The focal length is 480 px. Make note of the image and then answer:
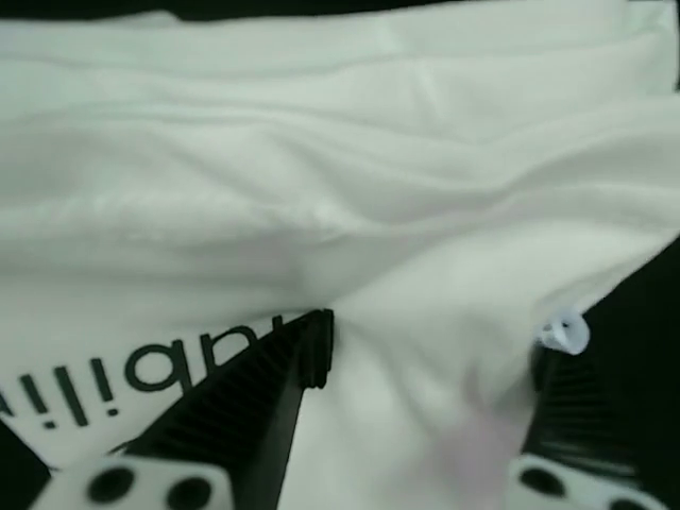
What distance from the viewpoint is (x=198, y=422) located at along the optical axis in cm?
10.1

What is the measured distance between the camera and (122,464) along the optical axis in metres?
0.08

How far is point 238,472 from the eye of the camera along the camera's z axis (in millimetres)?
90

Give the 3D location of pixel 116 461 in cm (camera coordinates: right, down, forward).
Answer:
(-3.8, 3.7, 8.4)

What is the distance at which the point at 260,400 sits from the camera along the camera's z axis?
0.11 m

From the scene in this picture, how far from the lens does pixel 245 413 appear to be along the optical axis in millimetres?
104

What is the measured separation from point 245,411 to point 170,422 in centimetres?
1.5

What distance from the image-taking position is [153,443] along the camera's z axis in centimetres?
9.5

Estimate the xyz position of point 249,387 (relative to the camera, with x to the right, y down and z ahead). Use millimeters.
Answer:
(-20, 32, 112)

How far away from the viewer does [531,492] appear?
79mm

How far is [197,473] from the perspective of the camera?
0.08 meters

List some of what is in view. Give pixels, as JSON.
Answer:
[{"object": "white shirt", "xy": [341, 191]}]
